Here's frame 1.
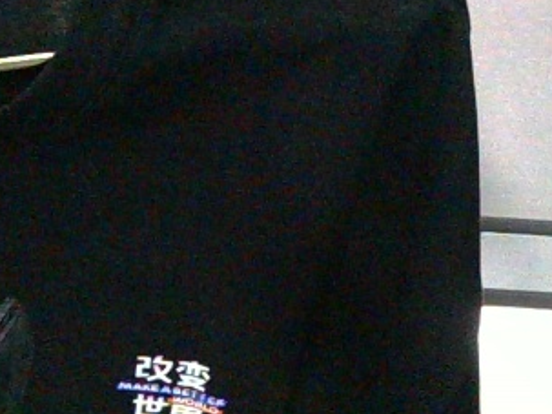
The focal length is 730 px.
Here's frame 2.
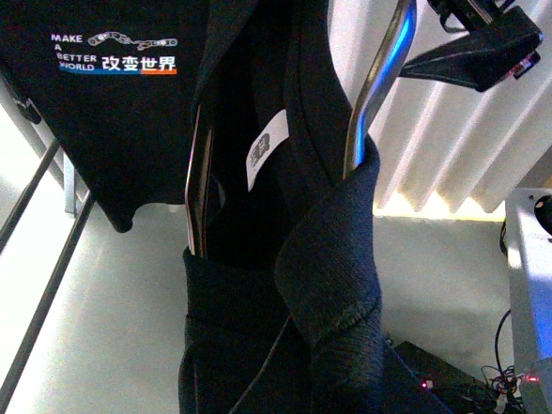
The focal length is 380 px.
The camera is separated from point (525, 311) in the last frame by 42cm.
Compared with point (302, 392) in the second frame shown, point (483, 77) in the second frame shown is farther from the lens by 20cm.
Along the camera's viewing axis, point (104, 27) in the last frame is 72cm out.
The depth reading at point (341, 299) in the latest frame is 7cm.
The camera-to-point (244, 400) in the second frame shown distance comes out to 6cm.
